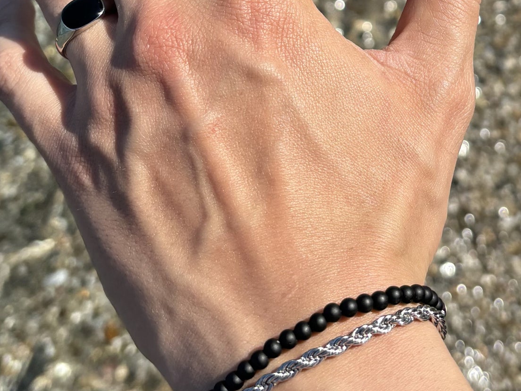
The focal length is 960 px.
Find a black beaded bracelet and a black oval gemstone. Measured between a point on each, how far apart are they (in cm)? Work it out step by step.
Black beaded bracelet: at (291, 342), depth ≈ 20.1 cm
Black oval gemstone: at (82, 11), depth ≈ 23.9 cm
Offset across the image ≈ 9.2 cm
Depth offset = 23.9 - 20.1 = 3.8 cm
Straight-line distance = sqrt(offset across the image^2 + depth offset^2) = sqrt(9.2^2 + 3.8^2) = 10.0 cm
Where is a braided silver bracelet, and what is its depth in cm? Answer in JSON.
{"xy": [311, 363], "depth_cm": 19.9}
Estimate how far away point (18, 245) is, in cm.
31.4
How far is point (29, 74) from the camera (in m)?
0.25
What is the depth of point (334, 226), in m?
0.21
